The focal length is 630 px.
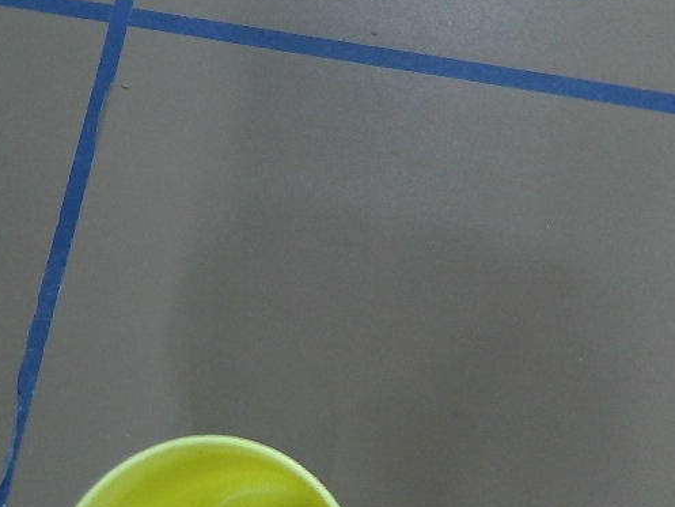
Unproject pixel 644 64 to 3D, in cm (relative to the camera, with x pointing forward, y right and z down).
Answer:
(32.4, 15.5, -9.6)

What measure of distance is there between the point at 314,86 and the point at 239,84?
3.9 centimetres

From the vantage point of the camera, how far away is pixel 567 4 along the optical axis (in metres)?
0.327

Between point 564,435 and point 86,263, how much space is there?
0.247m

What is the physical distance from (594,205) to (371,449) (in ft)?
0.528

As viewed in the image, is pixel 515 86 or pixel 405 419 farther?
pixel 515 86

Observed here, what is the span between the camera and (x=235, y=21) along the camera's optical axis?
32.6cm

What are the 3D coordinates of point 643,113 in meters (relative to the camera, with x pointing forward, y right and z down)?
(0.321, 0.153, -0.070)

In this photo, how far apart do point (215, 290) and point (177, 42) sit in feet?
0.432

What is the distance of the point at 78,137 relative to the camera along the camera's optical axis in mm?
318

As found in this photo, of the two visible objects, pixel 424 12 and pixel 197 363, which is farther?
pixel 424 12

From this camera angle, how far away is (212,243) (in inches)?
12.26

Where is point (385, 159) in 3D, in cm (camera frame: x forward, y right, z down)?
(31.7, 2.4, -4.7)

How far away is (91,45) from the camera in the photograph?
324 mm

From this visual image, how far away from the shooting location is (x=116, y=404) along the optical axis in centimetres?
30.1

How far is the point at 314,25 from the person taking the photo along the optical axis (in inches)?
12.81

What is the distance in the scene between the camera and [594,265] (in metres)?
0.312

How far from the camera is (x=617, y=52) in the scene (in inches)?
12.77

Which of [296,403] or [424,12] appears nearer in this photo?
[296,403]

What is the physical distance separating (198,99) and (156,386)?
0.481 ft

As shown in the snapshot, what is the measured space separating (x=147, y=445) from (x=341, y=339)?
106mm
